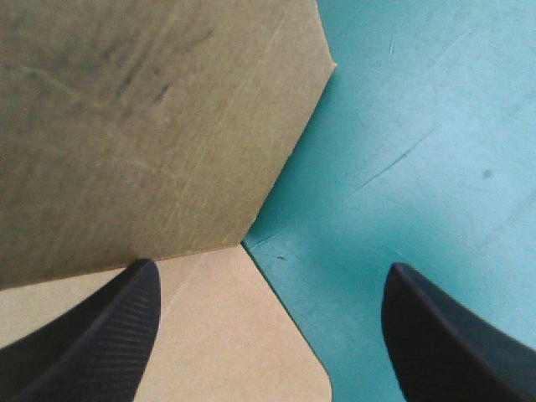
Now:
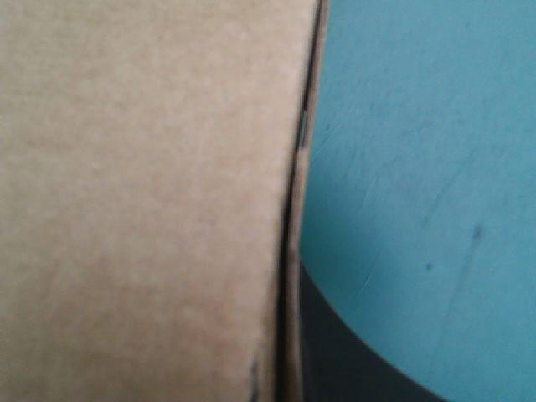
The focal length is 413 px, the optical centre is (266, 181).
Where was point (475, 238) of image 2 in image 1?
out of view
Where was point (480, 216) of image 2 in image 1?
out of view
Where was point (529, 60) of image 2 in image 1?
out of view
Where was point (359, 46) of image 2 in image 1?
out of view
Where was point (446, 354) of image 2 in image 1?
[462, 283]
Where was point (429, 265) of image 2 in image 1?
[492, 167]
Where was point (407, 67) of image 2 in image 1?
out of view
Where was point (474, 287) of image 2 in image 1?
out of view
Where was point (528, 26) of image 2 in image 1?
out of view
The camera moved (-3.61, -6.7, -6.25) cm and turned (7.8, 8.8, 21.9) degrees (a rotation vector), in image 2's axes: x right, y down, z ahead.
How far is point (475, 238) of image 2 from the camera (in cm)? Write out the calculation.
Match in image 1: out of view, so can't triangulate
Estimated depth ≈ 26.6 cm
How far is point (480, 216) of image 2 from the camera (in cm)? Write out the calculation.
Match in image 1: out of view, so can't triangulate
Estimated depth ≈ 26.7 cm
